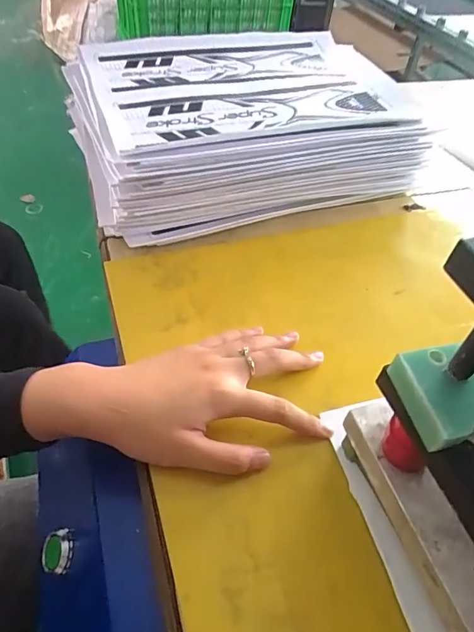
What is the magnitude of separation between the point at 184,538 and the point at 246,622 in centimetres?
5.3

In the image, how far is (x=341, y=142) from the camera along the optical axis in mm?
424

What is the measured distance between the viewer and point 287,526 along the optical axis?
26.1 cm

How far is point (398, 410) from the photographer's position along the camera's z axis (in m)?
0.231

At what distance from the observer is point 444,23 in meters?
2.013

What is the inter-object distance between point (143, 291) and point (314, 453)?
0.638 ft

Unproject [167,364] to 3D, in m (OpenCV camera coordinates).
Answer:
(-0.047, 0.032, 0.292)

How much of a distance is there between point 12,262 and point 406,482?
830mm

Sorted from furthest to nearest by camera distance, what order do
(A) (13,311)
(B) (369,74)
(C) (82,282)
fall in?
(C) (82,282), (A) (13,311), (B) (369,74)

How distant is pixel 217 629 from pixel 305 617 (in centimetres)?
4.7

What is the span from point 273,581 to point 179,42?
0.524m

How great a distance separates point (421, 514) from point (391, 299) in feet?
0.691

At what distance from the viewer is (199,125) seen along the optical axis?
0.409 m

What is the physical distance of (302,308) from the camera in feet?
1.238

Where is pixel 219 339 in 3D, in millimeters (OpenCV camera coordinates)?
(-13, 18, 330)

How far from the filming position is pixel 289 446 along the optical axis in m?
0.297

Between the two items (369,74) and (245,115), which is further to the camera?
(369,74)

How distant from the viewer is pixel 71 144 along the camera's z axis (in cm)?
228.1

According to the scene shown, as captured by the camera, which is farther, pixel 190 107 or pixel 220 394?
pixel 190 107

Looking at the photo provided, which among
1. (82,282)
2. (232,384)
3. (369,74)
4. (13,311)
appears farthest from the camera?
(82,282)

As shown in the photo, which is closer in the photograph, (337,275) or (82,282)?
(337,275)

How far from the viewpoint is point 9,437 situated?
0.966 feet

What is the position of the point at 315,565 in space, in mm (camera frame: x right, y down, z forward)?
(45, 142, 249)
